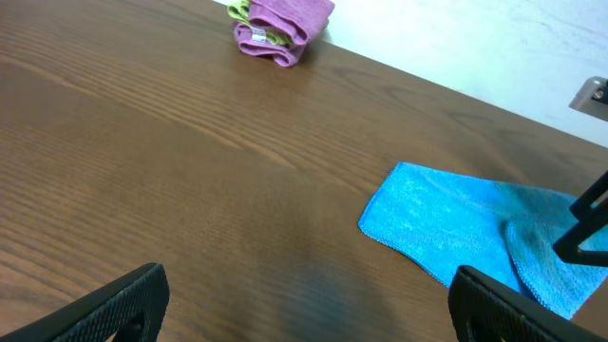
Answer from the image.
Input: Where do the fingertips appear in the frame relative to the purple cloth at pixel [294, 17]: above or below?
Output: below
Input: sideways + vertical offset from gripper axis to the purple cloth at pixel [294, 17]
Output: left: 1.6 cm; up: 7.6 cm
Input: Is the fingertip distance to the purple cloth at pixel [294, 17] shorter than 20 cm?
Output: nope
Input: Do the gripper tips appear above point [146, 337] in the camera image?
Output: yep
